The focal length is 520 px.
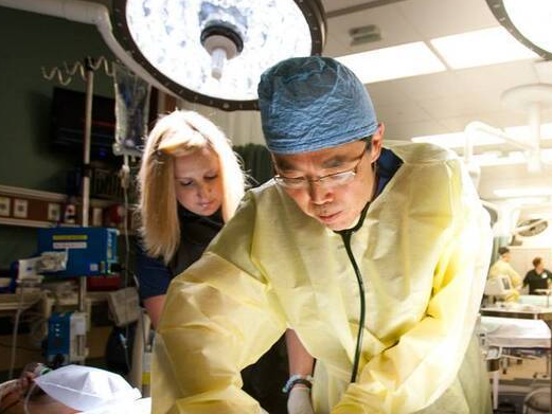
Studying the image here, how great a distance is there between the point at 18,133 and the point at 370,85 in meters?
2.63

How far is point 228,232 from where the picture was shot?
0.93m

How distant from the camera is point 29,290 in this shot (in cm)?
271

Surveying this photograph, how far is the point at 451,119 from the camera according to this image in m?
5.20

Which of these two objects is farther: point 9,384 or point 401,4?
point 401,4

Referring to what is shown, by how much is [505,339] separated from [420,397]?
2374 millimetres

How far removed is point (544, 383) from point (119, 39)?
4432 millimetres

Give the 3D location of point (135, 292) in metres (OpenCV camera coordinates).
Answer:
(-0.73, 0.45, 2.72)

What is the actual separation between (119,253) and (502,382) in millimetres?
3328

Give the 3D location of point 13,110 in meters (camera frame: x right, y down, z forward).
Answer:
(-1.53, -0.56, 3.06)

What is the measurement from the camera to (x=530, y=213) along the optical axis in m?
11.4

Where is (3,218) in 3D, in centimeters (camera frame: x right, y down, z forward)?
(-150, 6, 288)

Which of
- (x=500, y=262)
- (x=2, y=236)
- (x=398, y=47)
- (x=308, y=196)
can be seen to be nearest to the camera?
(x=308, y=196)

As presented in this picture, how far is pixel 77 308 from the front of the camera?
270 cm

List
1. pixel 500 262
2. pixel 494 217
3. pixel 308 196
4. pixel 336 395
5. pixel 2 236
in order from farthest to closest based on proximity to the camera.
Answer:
pixel 500 262 → pixel 2 236 → pixel 494 217 → pixel 336 395 → pixel 308 196

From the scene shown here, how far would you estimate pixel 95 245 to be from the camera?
2405 millimetres

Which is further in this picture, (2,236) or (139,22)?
(2,236)

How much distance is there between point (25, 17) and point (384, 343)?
3.09m

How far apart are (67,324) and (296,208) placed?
71.1 inches

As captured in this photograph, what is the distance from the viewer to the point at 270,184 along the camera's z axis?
994mm

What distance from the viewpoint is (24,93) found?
312 cm

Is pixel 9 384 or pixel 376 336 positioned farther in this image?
pixel 9 384

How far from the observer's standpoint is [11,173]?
120 inches
